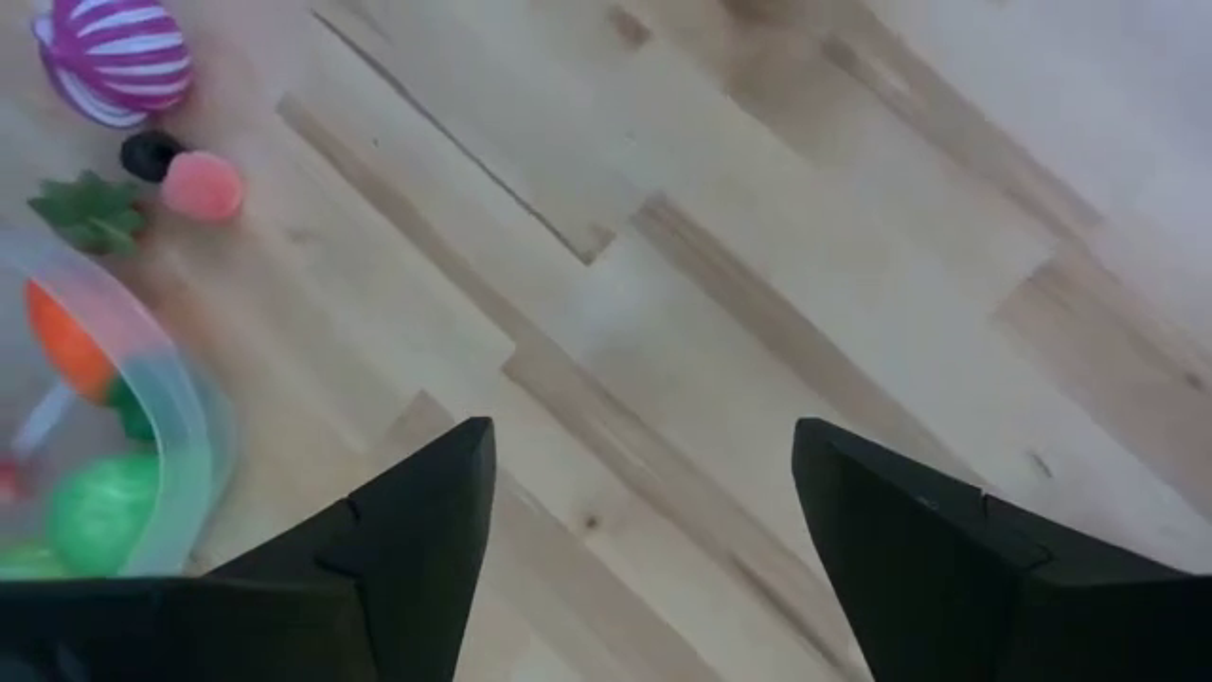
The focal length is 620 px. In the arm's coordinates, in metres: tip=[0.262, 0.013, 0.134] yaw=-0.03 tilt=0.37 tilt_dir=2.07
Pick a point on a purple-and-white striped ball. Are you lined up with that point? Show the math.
Purple-and-white striped ball: at (110, 40)
Where the gripper would land: (700, 369)
Offset right in the image ≈ -0.227 m
Offset up in the image ≈ 0.130 m
Image right, in the arm's axes = (cos(yaw), sin(yaw)) = (cos(-0.03), sin(-0.03)) = (1.000, -0.030)
Image up, in the arm's axes = (-sin(yaw), cos(yaw)) = (0.030, 1.000)
Move = offset right × image right + offset up × image up = -0.227 × (1.000, -0.030) + 0.130 × (0.030, 1.000) = (-0.223, 0.137) m
Target = tip + move = (0.262, 0.013) + (-0.223, 0.137) = (0.039, 0.150) m
Distance to move = √((-0.223)² + 0.137²) = 0.262 m
Lined up (within 0.02 m)? 0.262 ≥ 0.02, so no
